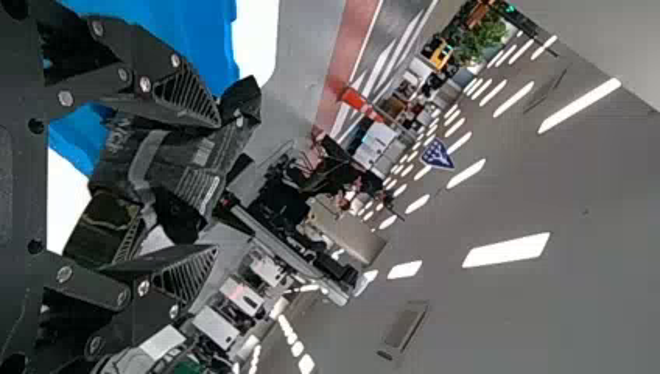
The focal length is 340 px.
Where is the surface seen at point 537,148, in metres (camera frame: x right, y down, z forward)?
(2.679, -0.478, 4.321)

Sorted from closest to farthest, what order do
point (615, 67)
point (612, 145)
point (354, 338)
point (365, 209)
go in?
point (615, 67)
point (612, 145)
point (354, 338)
point (365, 209)

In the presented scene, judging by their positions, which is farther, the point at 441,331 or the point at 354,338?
the point at 354,338

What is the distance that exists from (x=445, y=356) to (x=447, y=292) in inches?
33.63

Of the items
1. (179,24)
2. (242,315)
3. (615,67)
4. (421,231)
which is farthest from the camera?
(242,315)

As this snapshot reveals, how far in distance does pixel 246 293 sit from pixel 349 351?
10.739 feet

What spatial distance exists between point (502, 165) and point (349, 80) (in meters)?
2.53

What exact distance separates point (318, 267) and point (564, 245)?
6.728ft

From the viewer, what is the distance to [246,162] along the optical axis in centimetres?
247.1

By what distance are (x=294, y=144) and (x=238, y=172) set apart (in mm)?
2443

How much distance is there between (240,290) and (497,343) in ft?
19.20

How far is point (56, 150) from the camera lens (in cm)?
32.0

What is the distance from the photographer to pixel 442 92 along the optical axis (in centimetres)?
987.4

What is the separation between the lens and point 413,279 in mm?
4815

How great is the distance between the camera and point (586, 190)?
9.834 feet

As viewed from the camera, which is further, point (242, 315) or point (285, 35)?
point (242, 315)

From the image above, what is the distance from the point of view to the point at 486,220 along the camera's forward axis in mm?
4209

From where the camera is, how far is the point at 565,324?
2.25 m

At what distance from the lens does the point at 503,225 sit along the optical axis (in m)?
3.79

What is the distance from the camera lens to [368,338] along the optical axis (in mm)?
4724

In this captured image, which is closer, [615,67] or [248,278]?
[615,67]

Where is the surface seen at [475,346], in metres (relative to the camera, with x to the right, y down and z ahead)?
(1.235, 1.371, 2.845)

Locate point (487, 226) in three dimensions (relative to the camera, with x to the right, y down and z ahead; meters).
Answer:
(1.907, 0.496, 4.061)
